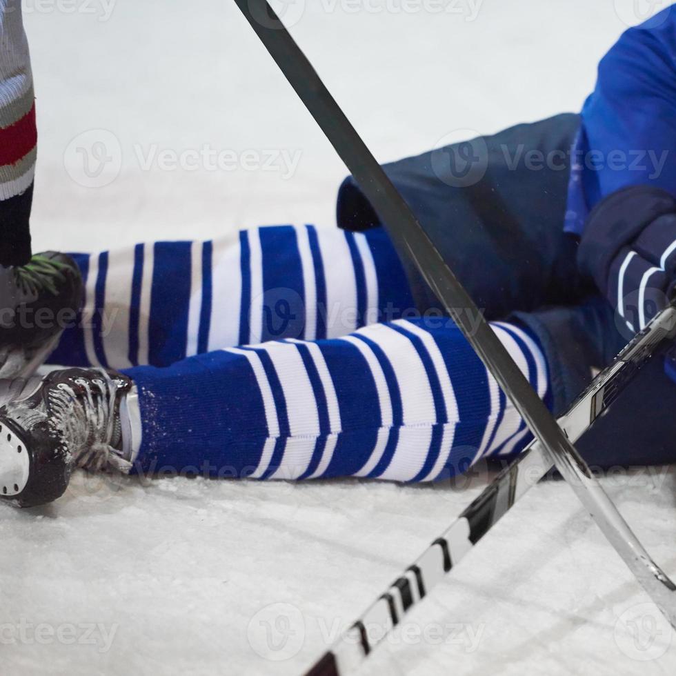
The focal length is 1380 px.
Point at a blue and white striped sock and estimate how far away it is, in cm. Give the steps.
Location: (335, 405)
Edges: (141, 421), (548, 390)
Size in pixels = sqrt((548 - 141)^2 + (421 - 390)^2) = 408 px
Actual size: about 42.0 cm
Distance = focal length * actual size / size in pixels = 1380 * 42.0 / 408 = 142.1 cm
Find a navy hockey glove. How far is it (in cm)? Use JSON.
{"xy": [669, 263], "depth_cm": 140.0}
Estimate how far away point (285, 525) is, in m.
1.332
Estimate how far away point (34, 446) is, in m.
1.260
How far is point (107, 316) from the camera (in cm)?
154.4
